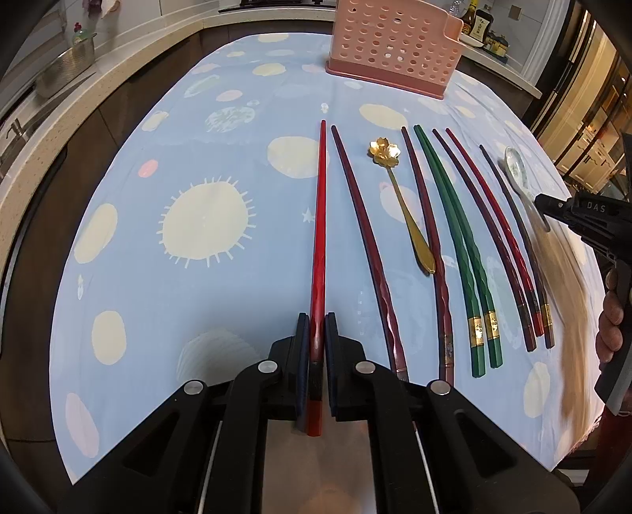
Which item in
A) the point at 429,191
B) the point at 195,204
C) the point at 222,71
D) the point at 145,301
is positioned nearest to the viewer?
the point at 145,301

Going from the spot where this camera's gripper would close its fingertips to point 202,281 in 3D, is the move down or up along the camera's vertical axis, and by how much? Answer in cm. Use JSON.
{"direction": "up", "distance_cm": 2.0}

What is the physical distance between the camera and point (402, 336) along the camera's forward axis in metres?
0.125

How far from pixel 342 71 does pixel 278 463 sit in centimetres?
40.0

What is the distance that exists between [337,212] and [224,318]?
9.5 cm

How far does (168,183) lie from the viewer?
157 millimetres

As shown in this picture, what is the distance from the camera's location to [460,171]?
0.193 m

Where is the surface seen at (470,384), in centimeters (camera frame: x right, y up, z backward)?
(9.6, -7.9, -11.3)

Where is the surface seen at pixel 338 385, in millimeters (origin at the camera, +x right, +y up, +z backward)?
(7, -40, -69)

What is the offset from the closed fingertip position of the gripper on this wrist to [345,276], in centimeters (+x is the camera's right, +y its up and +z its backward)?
(1.7, 2.4, -0.8)

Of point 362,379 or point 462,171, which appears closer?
point 362,379

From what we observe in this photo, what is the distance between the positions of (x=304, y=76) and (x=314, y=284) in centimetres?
27.4

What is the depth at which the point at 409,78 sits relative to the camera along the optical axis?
0.839 feet

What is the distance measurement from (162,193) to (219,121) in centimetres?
9.6

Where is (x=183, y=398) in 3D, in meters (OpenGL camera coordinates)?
(-0.039, -0.042, -0.055)

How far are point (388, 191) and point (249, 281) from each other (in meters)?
0.117

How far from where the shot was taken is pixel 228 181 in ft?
0.528

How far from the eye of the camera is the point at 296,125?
19.6 centimetres

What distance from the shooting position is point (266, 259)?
0.138m

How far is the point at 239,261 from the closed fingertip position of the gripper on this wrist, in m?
0.055

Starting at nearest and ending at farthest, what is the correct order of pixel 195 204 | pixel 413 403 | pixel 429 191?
pixel 413 403 < pixel 195 204 < pixel 429 191

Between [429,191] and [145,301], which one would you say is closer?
[145,301]

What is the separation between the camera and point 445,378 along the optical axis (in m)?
0.114

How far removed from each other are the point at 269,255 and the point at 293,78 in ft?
0.820

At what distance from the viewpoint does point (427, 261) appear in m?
0.143

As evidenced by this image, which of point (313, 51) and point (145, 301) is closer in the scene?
point (145, 301)

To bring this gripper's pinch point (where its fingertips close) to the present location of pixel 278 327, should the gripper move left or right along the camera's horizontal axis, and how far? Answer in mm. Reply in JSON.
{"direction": "left", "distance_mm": 20}
